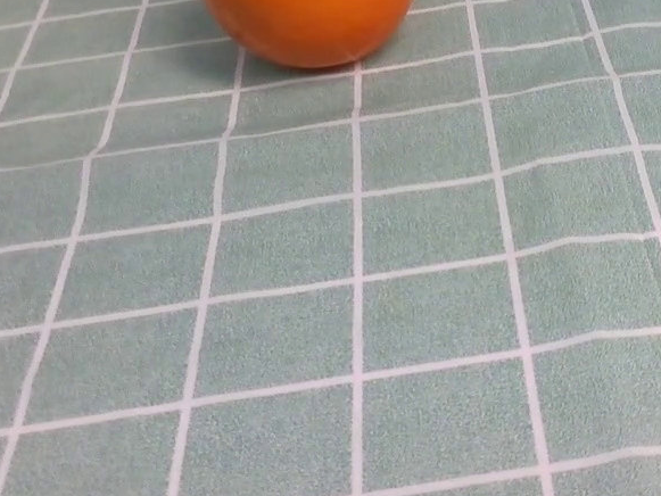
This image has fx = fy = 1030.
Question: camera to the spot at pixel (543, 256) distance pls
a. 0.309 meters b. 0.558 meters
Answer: a. 0.309 meters

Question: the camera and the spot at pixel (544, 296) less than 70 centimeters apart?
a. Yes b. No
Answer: a. Yes

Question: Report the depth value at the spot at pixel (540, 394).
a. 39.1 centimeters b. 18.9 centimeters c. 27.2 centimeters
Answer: c. 27.2 centimeters

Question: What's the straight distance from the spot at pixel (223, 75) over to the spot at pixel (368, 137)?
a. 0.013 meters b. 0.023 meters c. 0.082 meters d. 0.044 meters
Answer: c. 0.082 meters

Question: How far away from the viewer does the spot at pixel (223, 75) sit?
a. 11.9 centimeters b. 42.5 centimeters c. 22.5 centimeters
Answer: b. 42.5 centimeters

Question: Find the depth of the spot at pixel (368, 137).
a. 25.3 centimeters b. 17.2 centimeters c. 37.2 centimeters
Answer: c. 37.2 centimeters

